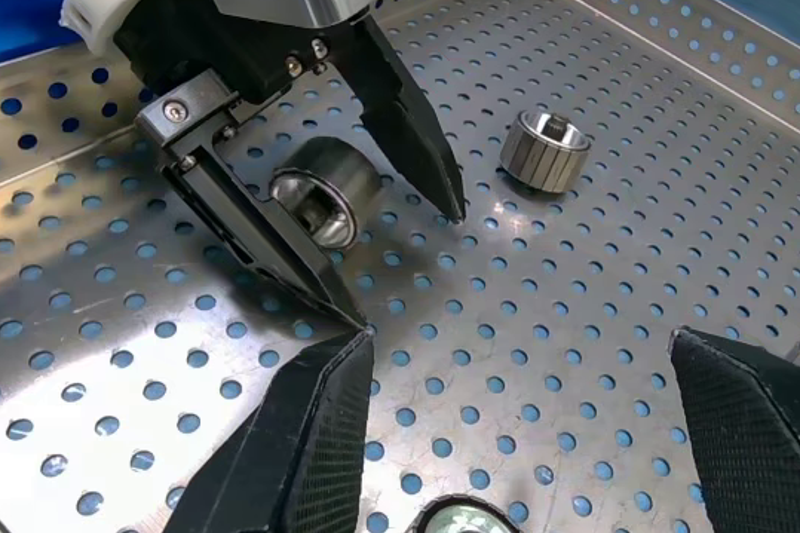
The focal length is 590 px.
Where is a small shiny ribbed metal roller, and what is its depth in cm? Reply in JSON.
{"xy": [545, 149], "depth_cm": 23.7}
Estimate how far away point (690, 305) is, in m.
0.242
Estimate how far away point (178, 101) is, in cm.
14.7
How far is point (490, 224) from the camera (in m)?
0.243
